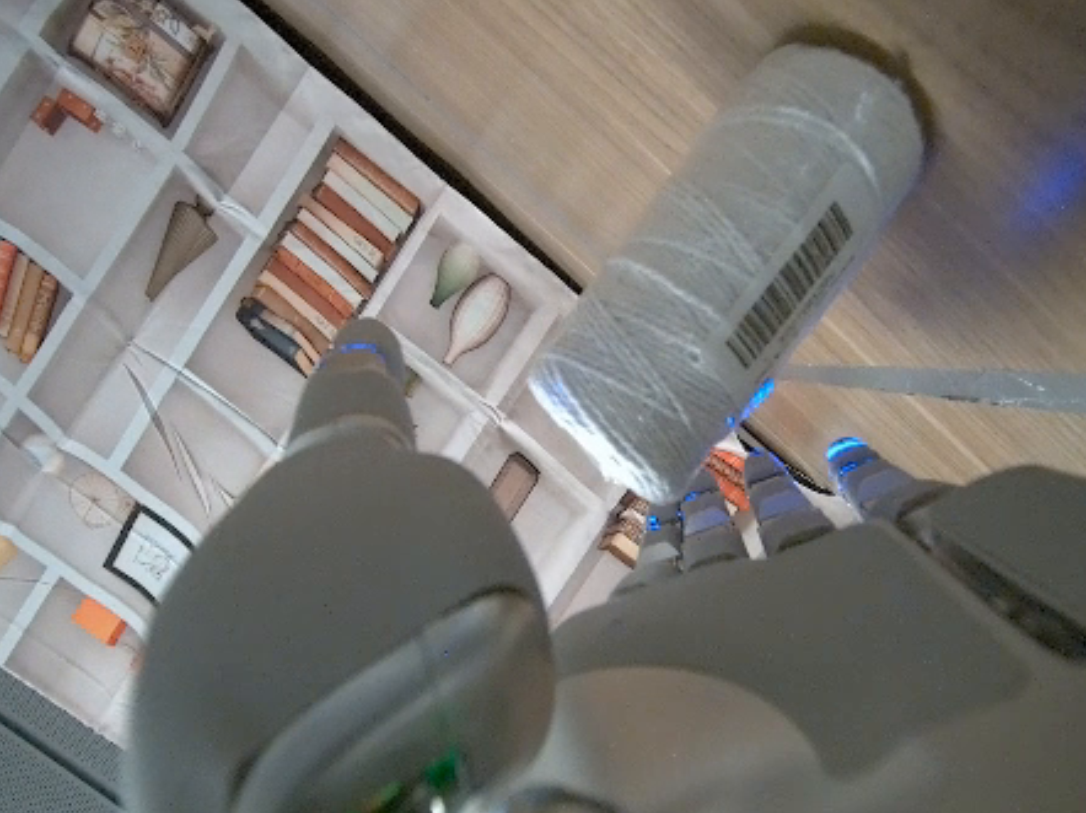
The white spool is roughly 4.7cm across.
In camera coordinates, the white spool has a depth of 12.0cm.
